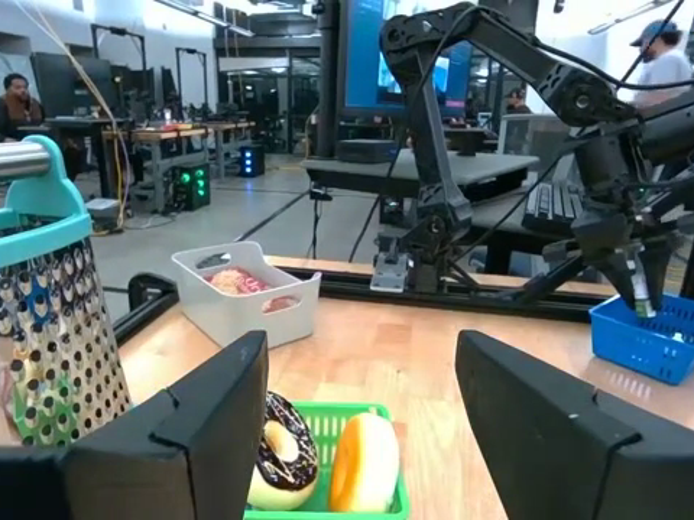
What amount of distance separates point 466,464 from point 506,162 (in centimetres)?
109.3

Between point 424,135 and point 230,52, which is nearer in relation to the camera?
point 424,135

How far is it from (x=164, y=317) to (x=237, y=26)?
518.1 cm

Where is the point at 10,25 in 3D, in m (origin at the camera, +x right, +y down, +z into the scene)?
(-3.124, -2.184, 4.139)

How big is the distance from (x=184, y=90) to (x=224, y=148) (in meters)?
0.753

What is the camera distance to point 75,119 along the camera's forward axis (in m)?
3.850

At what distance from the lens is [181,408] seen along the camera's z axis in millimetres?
67

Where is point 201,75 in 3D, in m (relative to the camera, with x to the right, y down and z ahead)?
(-1.606, -2.030, 5.074)

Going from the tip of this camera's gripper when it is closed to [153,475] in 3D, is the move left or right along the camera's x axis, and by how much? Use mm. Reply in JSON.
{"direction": "left", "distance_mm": 24}

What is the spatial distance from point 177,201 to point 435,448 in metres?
4.672

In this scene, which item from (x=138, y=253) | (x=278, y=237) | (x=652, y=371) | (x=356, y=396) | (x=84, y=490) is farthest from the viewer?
(x=278, y=237)

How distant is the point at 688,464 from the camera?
50 millimetres

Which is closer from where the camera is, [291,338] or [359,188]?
[291,338]

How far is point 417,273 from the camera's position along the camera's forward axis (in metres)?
0.719

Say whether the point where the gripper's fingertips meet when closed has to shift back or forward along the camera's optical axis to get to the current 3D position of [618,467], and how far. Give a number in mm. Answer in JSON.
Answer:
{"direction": "back", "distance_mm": 50}

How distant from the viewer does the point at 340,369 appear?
531mm

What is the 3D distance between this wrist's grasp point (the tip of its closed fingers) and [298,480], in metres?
0.224

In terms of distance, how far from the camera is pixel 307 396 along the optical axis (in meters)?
0.475

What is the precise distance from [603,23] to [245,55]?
3517 mm

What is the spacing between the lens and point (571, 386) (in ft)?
0.257

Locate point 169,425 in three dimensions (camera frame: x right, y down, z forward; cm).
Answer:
(-2.4, 2.3, 6.2)

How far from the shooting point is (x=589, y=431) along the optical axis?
6.5cm

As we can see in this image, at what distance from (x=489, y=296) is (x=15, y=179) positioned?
0.593m

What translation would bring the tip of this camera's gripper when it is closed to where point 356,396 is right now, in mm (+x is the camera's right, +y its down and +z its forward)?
(6, 120, 370)

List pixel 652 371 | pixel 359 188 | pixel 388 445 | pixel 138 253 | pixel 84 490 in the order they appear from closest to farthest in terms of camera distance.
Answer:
pixel 84 490 < pixel 388 445 < pixel 652 371 < pixel 359 188 < pixel 138 253

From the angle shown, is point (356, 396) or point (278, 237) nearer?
point (356, 396)

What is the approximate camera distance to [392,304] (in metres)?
0.710
